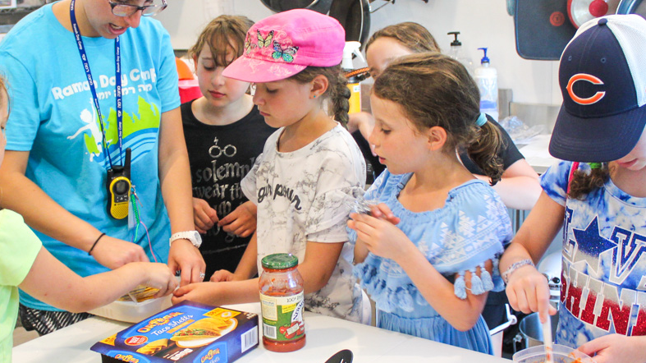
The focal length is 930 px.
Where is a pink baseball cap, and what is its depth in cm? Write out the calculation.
Pixel: (288, 46)
Opposite edges: (223, 70), (343, 29)
Size in pixels = √((343 - 223)² + (70 - 29)²) = 127 px
Physical size ≈ 24.1 cm
Depth = focal length × physical size / size in pixels = 930 × 24.1 / 127 = 176.5 cm
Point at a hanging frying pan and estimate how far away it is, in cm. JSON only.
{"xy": [545, 6], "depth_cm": 276.7}
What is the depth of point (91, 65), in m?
1.75
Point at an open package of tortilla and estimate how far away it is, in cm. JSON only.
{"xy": [174, 351], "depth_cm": 142.9}
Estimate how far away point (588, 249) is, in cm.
153.0
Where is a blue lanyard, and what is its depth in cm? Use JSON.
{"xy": [95, 87], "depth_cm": 174.9}
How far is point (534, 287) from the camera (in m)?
1.41
